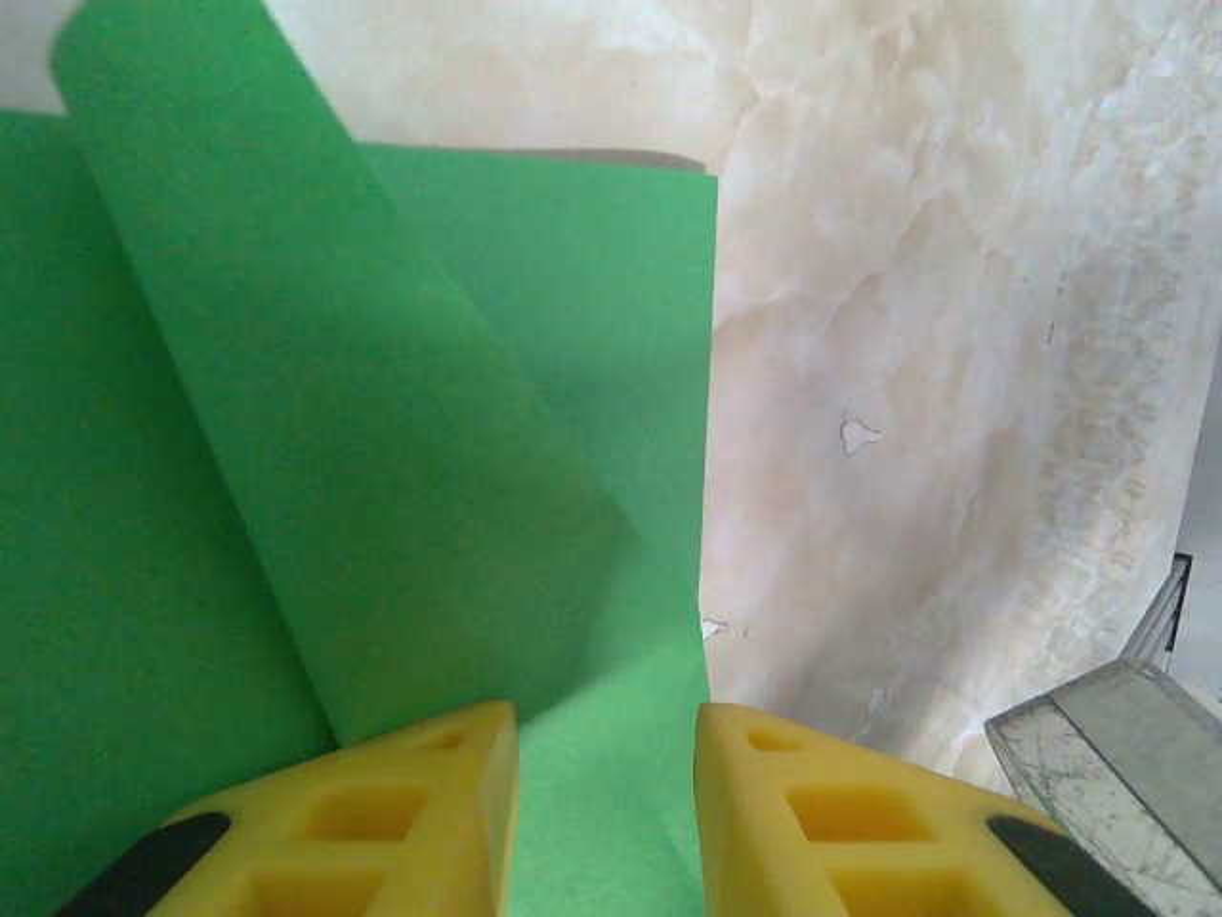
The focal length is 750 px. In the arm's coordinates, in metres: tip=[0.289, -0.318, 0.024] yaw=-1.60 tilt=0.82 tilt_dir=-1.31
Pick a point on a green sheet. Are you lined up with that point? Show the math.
Green sheet: pixel (451, 553)
Spot straight below the gripper: (574, 721)
Error right in the picture: about -0.018 m
Error up in the picture: about 0.028 m
Picture right, in the arm's axes = (cos(yaw), sin(yaw)) = (cos(-1.60), sin(-1.60)) = (-0.029, -1.000)
Picture up, in the arm's axes = (-sin(yaw), cos(yaw)) = (1.000, -0.029)
Move = error right * picture right + error up * picture up = -0.018 * (-0.029, -1.000) + 0.028 * (1.000, -0.029) = (0.029, 0.017) m
Goal = tip + move = (0.289, -0.318) + (0.029, 0.017) = (0.318, -0.301) m
Distance to move = sqrt(0.029^2 + 0.017^2) = 0.034 m
Lined up (within 0.02 m)? 0.034 >= 0.02, so no
